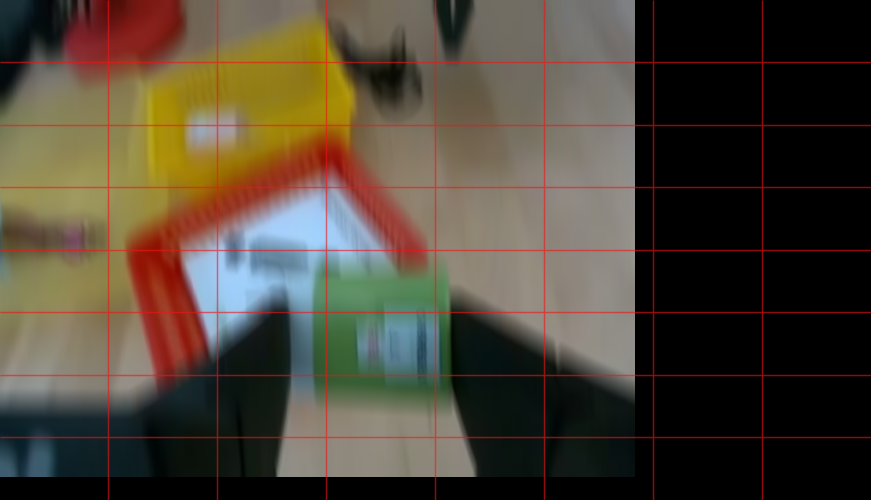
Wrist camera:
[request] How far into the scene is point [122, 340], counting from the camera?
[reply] 11.6 in
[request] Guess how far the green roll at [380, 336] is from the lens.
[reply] 3.6 in
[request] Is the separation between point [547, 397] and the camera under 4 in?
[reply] yes
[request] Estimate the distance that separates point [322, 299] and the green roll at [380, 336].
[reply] 0.6 in
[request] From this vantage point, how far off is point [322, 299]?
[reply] 3.8 in
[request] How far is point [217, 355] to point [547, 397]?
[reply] 2.0 in
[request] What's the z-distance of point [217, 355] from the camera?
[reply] 2.8 in
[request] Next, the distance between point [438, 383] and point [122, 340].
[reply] 10.3 in
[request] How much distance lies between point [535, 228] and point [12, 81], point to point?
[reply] 23.5 in
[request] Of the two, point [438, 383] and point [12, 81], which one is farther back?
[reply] point [12, 81]
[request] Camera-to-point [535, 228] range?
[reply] 10.7 in
